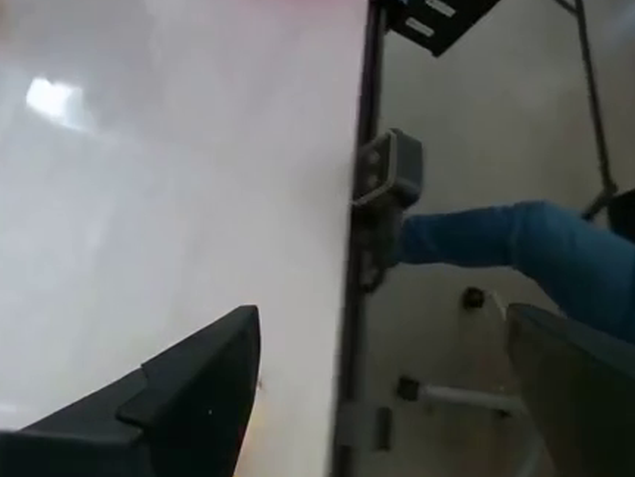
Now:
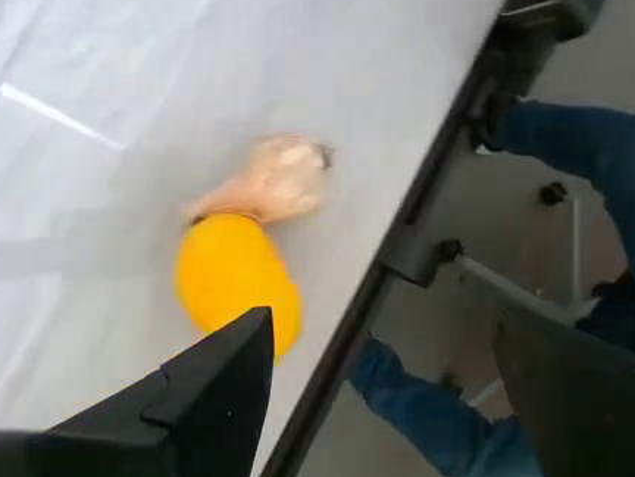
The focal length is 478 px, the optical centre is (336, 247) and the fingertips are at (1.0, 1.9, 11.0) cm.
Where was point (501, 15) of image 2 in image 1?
[353, 203]
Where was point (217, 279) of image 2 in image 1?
out of view
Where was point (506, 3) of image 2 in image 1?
[353, 192]
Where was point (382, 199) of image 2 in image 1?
[318, 385]
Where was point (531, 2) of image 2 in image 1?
[370, 189]
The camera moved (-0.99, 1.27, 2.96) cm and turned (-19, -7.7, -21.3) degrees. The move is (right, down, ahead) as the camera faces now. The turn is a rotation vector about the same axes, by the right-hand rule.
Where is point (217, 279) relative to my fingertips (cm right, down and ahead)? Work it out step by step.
Same point in image 1: out of view, so can't triangulate
Depth by eye ~ 19.8 cm
Right of the camera = (x - centre x) * depth / focal length = (217 - 336) * 19.8 / 478 = -4.9 cm
Down from the camera = (y - centre y) * depth / focal length = (279 - 247) * 19.8 / 478 = 1.3 cm
From the fingertips = (right, down, depth) - fingertips = (-4.9, 1.3, 19.8) - (1.0, 1.9, 11.0) = (-5.9, -0.6, 8.8) cm
Between the fingers? no
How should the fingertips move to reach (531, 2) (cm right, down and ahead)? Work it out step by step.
Same point in image 1: (370, 189)
Lens distortion: too large to triangulate
Depth by eye ~ 24.8 cm
Right of the camera ~ 10.3 cm
Down from the camera ~ -12.9 cm
From the fingertips = (right, down, depth) - fingertips = (10.3, -12.9, 24.8) - (1.0, 1.9, 11.0) = (9.3, -14.8, 13.8) cm
Between the fingers? no
